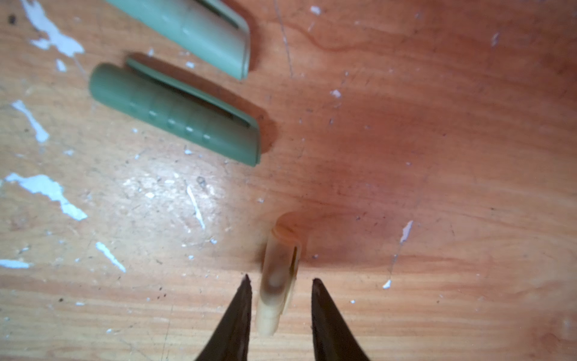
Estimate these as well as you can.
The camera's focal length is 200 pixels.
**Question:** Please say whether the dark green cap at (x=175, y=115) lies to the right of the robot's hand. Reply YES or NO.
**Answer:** NO.

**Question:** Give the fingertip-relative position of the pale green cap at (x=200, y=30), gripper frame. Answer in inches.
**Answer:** Left 0.9 in, up 3.8 in and forward 0.5 in.

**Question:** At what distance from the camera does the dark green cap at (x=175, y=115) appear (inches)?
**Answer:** 2.7 in.

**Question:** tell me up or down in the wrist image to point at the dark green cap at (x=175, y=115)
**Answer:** Up.

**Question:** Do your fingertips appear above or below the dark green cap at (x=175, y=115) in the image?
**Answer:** Below.

